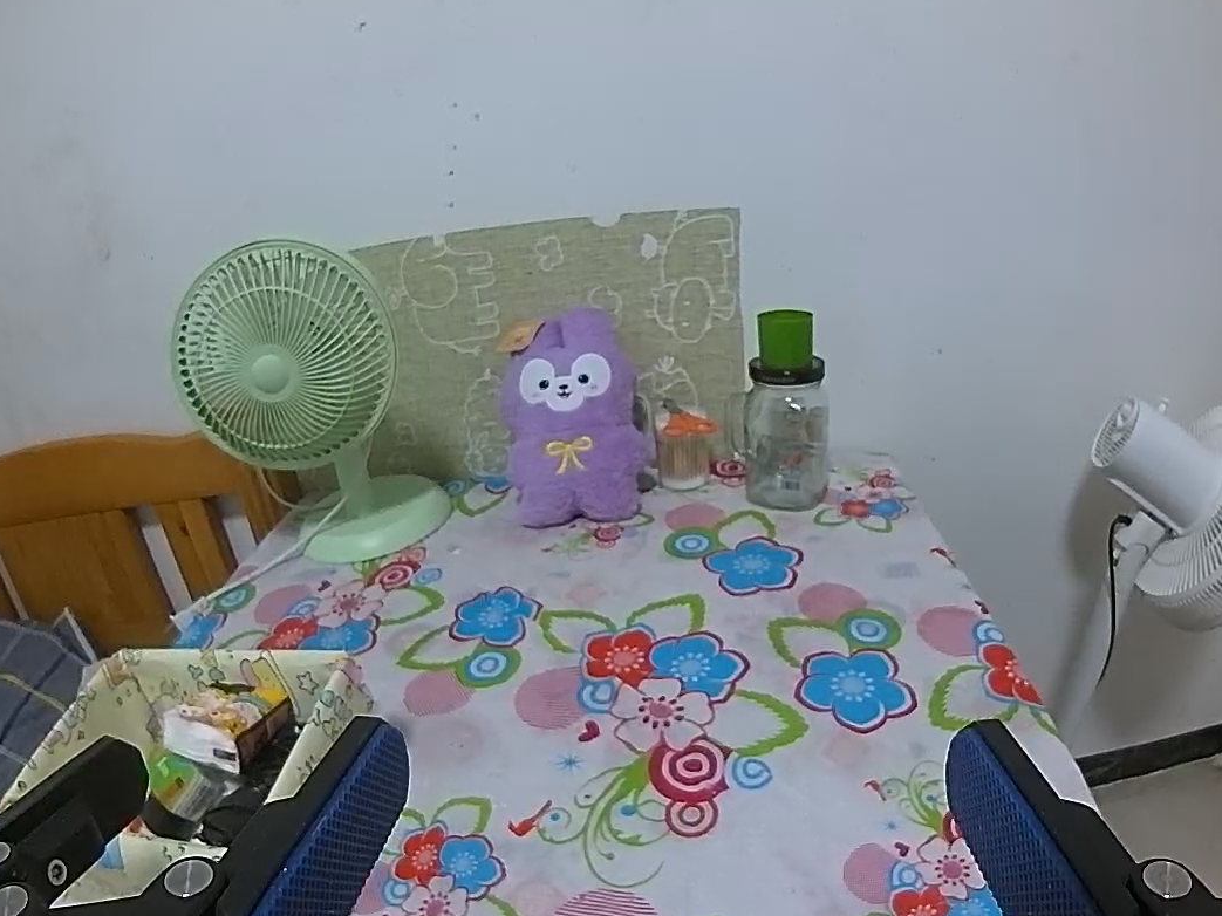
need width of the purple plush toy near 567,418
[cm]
13.1cm
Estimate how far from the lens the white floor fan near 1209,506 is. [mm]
639mm
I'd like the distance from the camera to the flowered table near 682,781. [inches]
15.9in
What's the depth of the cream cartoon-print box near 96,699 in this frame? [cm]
34.0cm
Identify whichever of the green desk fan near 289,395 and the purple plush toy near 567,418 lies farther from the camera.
the purple plush toy
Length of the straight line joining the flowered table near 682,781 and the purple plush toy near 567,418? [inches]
15.4in
